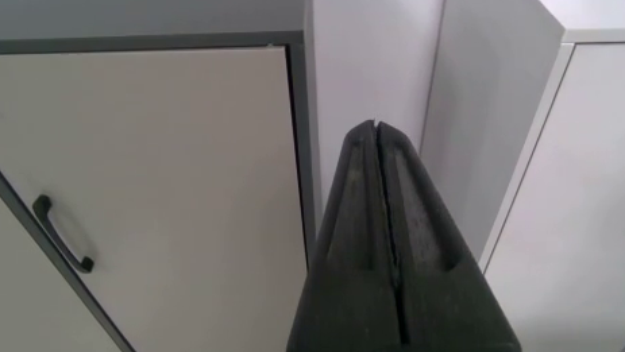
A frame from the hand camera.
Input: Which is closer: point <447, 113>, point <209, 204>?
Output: point <209, 204>
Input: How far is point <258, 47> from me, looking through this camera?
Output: 29.3 cm
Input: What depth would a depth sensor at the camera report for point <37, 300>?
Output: 51.3 cm
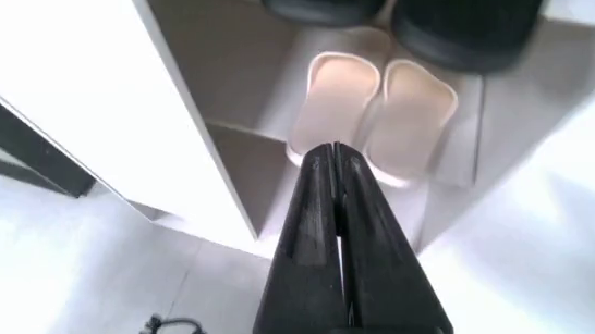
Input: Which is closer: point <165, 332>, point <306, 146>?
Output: point <306, 146>
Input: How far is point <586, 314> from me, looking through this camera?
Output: 65.3 cm
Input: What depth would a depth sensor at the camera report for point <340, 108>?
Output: 45.2 cm
